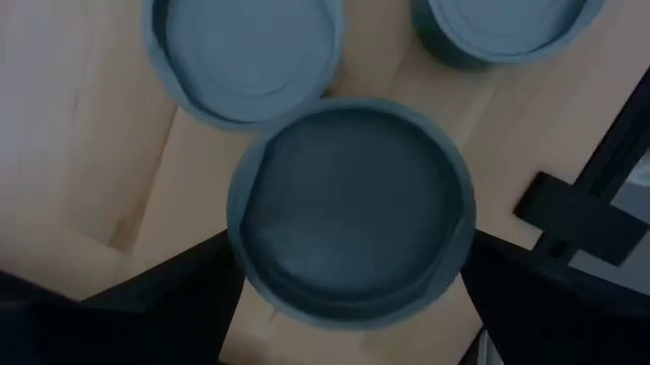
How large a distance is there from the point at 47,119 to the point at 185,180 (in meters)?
0.08

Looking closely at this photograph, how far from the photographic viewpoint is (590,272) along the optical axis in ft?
0.56

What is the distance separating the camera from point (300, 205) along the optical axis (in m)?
0.09

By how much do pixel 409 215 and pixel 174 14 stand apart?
0.10 meters

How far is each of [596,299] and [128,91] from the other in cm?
19.8

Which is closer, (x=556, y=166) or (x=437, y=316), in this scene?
(x=556, y=166)

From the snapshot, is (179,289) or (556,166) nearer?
(179,289)

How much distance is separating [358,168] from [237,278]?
4.6cm

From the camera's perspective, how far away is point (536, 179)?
16.5 cm

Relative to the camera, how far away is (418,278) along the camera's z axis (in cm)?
9.5

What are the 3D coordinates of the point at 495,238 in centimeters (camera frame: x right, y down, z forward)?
(4.8, 1.5, 9.4)

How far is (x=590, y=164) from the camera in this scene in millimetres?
162

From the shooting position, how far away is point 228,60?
0.11m

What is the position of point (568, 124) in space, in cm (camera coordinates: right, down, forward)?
(11.8, -3.0, 16.0)

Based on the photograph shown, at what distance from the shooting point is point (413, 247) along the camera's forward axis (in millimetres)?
94

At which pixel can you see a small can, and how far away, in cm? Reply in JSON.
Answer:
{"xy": [350, 208], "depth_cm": 9.4}

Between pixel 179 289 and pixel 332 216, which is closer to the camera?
pixel 179 289

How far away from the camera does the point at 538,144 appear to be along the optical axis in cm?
16.3
